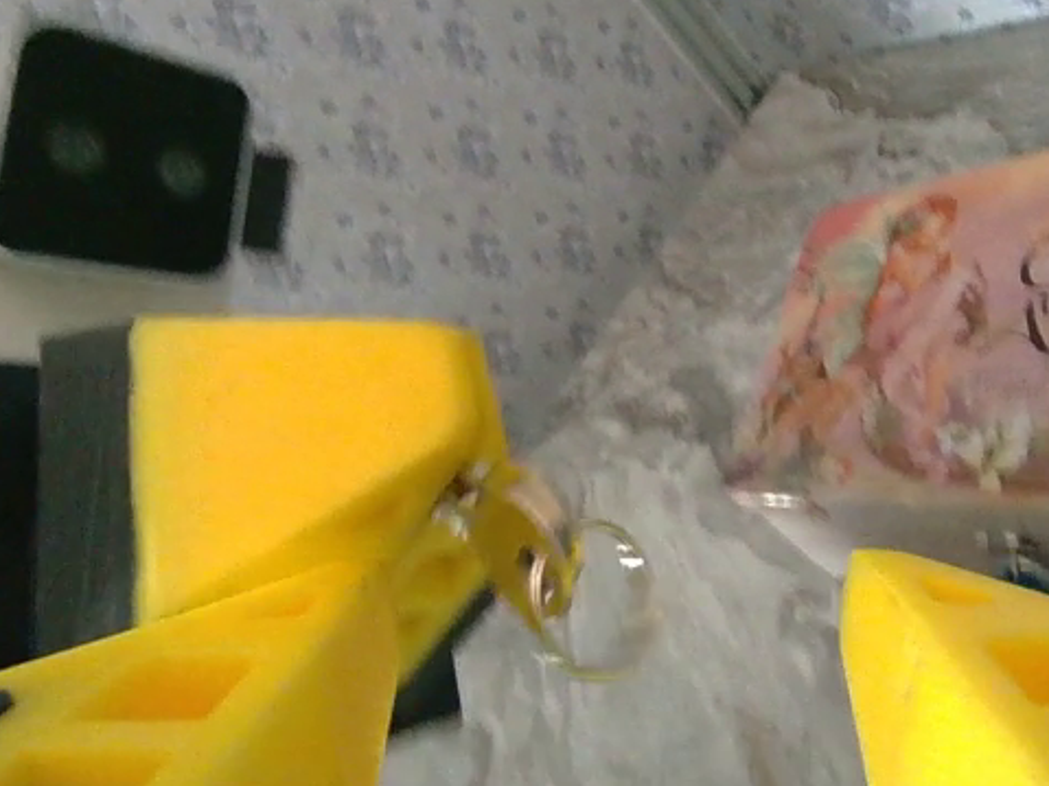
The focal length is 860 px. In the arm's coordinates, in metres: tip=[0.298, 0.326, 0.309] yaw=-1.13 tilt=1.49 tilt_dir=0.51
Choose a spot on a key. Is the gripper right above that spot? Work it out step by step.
Key: at (502, 533)
Where the gripper would land: below the image
Gap right in the image ≈ -0.010 m
Gap up in the image ≈ 0.009 m
Image right, in the arm's axes = (cos(yaw), sin(yaw)) = (cos(-1.13), sin(-1.13)) = (0.427, -0.904)
Image up, in the arm's axes = (-sin(yaw), cos(yaw)) = (0.904, 0.427)
Move = gap right * image right + gap up * image up = -0.010 * (0.427, -0.904) + 0.009 * (0.904, 0.427) = (0.004, 0.013) m
New position = tip + move = (0.298, 0.326) + (0.004, 0.013) = (0.302, 0.339) m
Distance to move = sqrt(0.004^2 + 0.013^2) = 0.014 m
Lined up (within 0.02 m)? 0.014 < 0.02, so yes
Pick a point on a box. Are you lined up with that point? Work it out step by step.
Box: at (1001, 342)
Where the gripper would land: below the image
Gap right in the image ≈ 0.042 m
Gap up in the image ≈ 0.211 m
Image right, in the arm's axes = (cos(yaw), sin(yaw)) = (cos(-1.13), sin(-1.13)) = (0.427, -0.904)
Image up, in the arm's axes = (-sin(yaw), cos(yaw)) = (0.904, 0.427)
Move = gap right * image right + gap up * image up = 0.042 * (0.427, -0.904) + 0.211 * (0.904, 0.427) = (0.209, 0.052) m
New position = tip + move = (0.298, 0.326) + (0.209, 0.052) = (0.507, 0.378) m
Distance to move = sqrt(0.209^2 + 0.052^2) = 0.215 m
Lined up (within 0.02 m)? 0.215 >= 0.02, so no
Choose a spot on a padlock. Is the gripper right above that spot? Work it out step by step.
Padlock: at (1026, 563)
Where the gripper would land: below the image
Gap right in the image ≈ 0.005 m
Gap up in the image ≈ 0.145 m
Image right, in the arm's axes = (cos(yaw), sin(yaw)) = (cos(-1.13), sin(-1.13)) = (0.427, -0.904)
Image up, in the arm's axes = (-sin(yaw), cos(yaw)) = (0.904, 0.427)
Move = gap right * image right + gap up * image up = 0.005 * (0.427, -0.904) + 0.145 * (0.904, 0.427) = (0.133, 0.057) m
New position = tip + move = (0.298, 0.326) + (0.133, 0.057) = (0.431, 0.383) m
Distance to move = sqrt(0.133^2 + 0.057^2) = 0.145 m
Lined up (within 0.02 m)? 0.145 >= 0.02, so no
